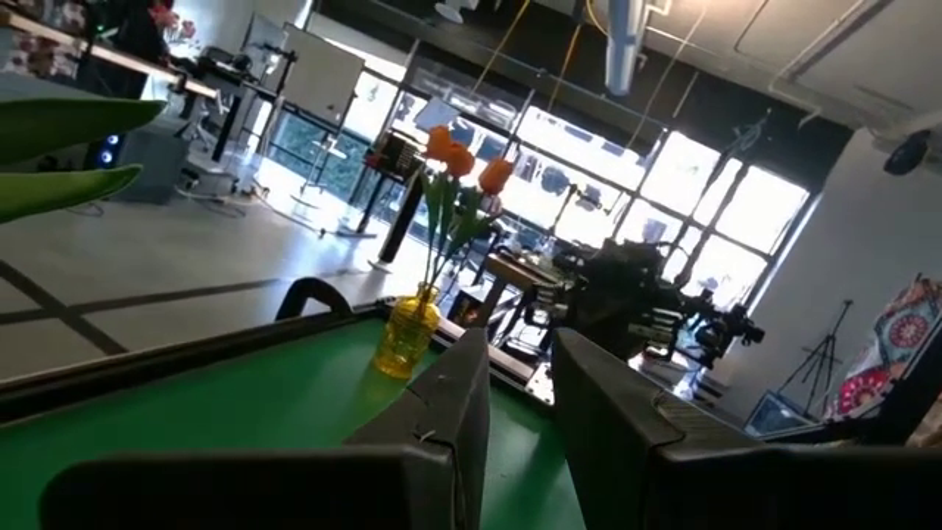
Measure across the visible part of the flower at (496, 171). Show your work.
Actual span ≈ 4.2 cm
Edge pixels: (485, 191), (504, 159)
Span in the image = sqrt((504 - 485)^2 + (191 - 159)^2) = 37 px
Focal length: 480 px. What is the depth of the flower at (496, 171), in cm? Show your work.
Distance from the camera = focal length * actual span / span in the image = 480 * 4.2 / 37 = 54.5 cm
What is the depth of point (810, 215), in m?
4.344
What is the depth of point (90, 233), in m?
2.440
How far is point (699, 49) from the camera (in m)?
4.253
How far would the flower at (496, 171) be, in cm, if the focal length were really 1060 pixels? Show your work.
Distance from the camera = focal length * actual span / span in the image = 1060 * 4.2 / 37 = 120.3 cm
